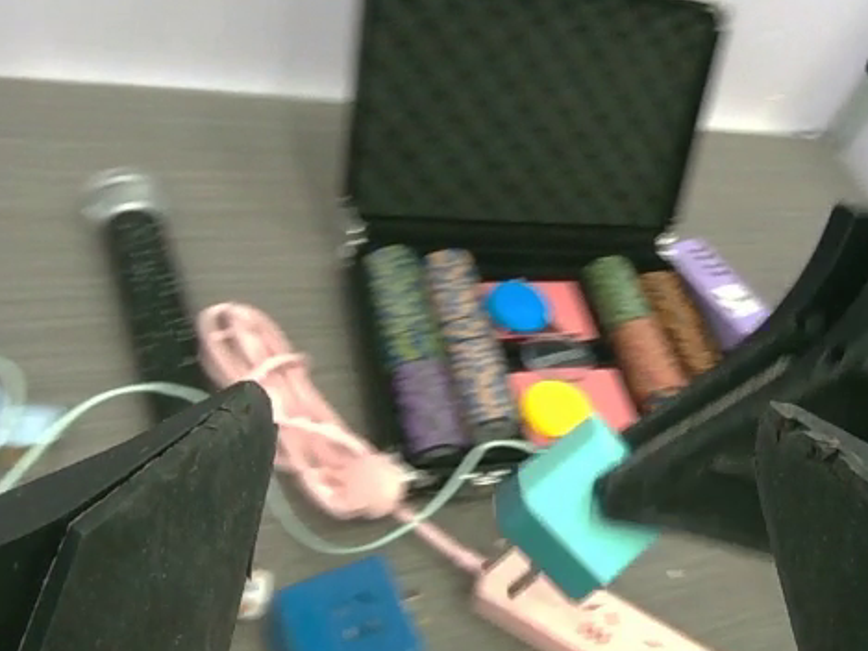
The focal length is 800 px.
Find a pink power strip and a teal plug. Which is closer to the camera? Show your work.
Pink power strip: at (595, 635), depth ≈ 47.0 cm
Teal plug: at (574, 542), depth ≈ 23.9 cm
Compare the depths: 23.9 < 47.0
Closer to the camera: teal plug
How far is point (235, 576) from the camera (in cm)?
12.8
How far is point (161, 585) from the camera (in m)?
0.10
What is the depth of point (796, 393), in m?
0.22
